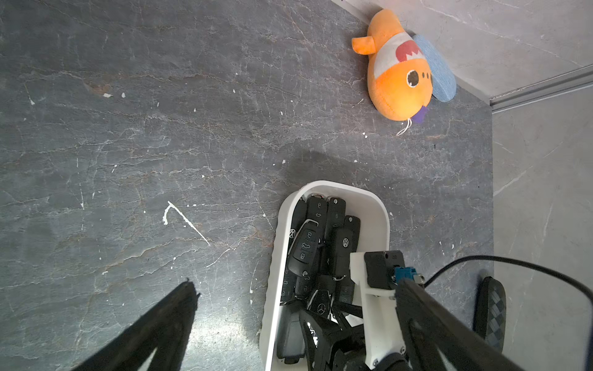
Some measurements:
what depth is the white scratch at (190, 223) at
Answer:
251 millimeters
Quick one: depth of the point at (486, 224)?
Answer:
539 millimeters
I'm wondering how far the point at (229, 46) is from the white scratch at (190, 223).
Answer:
228 millimeters
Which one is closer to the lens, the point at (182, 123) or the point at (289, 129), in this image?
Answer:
the point at (182, 123)
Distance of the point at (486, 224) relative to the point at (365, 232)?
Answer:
438 millimeters
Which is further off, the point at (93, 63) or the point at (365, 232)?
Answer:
the point at (365, 232)
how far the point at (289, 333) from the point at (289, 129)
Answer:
263 millimeters
